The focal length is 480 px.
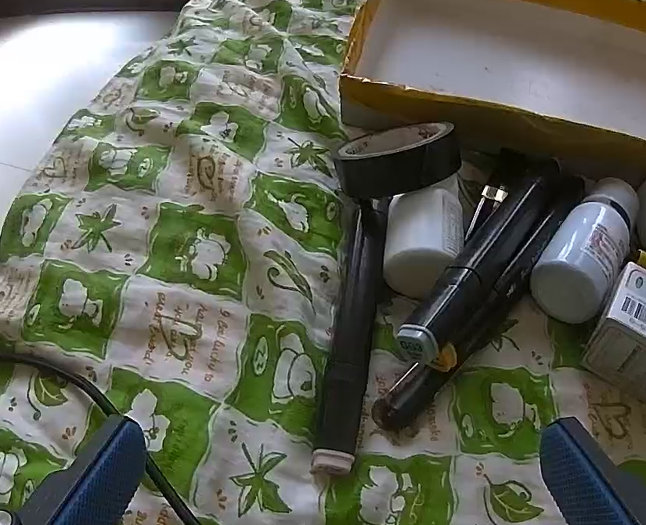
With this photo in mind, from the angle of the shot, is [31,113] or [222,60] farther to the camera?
[31,113]

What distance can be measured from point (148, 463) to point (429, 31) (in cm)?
32.6

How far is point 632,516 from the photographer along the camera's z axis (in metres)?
0.062

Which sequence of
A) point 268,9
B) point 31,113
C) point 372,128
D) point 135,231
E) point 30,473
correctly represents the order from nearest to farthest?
1. point 30,473
2. point 135,231
3. point 372,128
4. point 268,9
5. point 31,113

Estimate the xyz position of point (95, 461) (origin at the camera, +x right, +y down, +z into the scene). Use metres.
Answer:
(-0.046, 0.040, 0.083)

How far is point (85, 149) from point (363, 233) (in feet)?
0.496

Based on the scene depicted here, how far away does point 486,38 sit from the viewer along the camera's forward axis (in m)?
0.317

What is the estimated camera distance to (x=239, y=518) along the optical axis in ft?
0.450

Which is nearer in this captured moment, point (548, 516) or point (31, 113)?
point (548, 516)

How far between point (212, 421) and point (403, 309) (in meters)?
0.087

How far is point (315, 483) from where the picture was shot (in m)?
0.142

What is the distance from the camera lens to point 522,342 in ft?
0.612

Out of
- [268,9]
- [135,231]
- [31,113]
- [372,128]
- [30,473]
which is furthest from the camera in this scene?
[31,113]

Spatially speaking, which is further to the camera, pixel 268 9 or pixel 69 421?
pixel 268 9

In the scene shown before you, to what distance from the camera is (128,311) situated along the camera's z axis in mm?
174

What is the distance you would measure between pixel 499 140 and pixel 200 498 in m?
0.214

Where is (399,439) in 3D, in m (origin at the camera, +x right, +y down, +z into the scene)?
(0.027, 0.062, 0.159)

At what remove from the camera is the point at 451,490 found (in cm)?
14.5

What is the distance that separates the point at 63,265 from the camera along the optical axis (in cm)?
18.4

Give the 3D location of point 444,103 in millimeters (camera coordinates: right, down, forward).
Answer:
(60, -79, 225)

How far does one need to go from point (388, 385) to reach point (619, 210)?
0.453 feet

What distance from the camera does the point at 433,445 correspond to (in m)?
0.157

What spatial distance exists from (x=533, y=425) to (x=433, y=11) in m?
0.311
